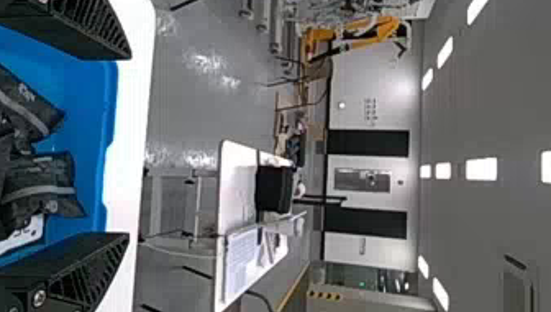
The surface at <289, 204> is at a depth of 1.6 m.
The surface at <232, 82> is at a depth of 3.2 m.
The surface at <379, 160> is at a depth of 9.7 m.
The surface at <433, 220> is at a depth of 8.0 m.
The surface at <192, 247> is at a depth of 1.3 m.
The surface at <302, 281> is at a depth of 7.9 m.
